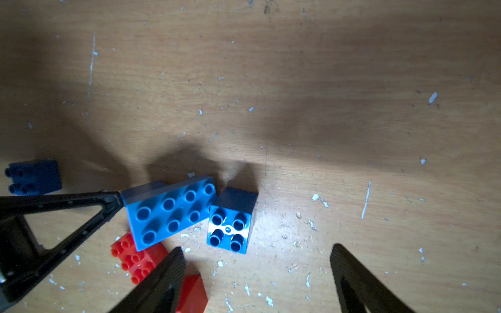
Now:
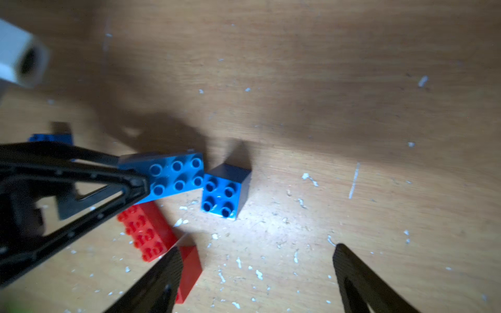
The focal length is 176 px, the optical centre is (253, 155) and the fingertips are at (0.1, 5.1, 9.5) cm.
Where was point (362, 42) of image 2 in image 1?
[370, 59]
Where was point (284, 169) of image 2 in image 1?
[292, 191]
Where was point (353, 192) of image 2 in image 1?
[366, 212]
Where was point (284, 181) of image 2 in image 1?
[293, 204]
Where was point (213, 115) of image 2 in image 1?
[215, 137]
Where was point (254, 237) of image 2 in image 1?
[262, 262]
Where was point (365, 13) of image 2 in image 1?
[371, 29]
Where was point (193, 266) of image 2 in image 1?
[198, 296]
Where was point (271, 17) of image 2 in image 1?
[274, 34]
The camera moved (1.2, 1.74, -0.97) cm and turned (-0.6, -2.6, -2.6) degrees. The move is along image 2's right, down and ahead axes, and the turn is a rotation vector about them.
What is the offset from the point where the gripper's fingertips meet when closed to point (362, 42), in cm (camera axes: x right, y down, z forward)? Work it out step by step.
Match in image 1: (370, 59)
Lens distortion: small
Without the rotation = (370, 59) rotated by (0.6, 2.6, 2.6) degrees = (387, 59)
Shift in x = 387 - 362 = 25 px
Pixels from centre = 387 - 253 = 134 px
Depth = (focal length · move right - pixels from centre · move ahead) / shift = (176 · 1.2 - 134 · (-0.97)) / 25 = (211.2 - (-129.98)) / 25 = 341.18 / 25 = 13.6 cm
Right of the camera ≈ 8.5 cm
Down from the camera ≈ -8.2 cm
From the fingertips = (right, down, depth) - fingertips = (8.5, -8.2, 13.6) - (0.1, 5.1, 9.5) = (8.4, -13.3, 4.1) cm
Between the fingers? no
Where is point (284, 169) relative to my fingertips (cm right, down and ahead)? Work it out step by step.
Match in image 1: (292, 191)
Lens distortion: small
Without the rotation = (292, 191) rotated by (0.6, 2.6, 2.6) degrees = (299, 191)
Shift in y = 191 - 169 = 22 px
Pixels from centre = 191 - 155 = 36 px
Depth = (focal length · move down - pixels from centre · move ahead) / shift = (176 · 1.74 - 36 · (-0.97)) / 22 = (306.24 - (-34.92)) / 22 = 341.16 / 22 = 15.5 cm
Right of the camera = (x - centre x) · depth / focal length = (284 - 253) · 15.5 / 176 = 2.7 cm
Down from the camera = (y - centre y) · depth / focal length = (169 - 155) · 15.5 / 176 = 1.2 cm
From the fingertips = (right, down, depth) - fingertips = (2.7, 1.2, 15.5) - (0.1, 5.1, 9.5) = (2.6, -3.9, 6.0) cm
Between the fingers? no
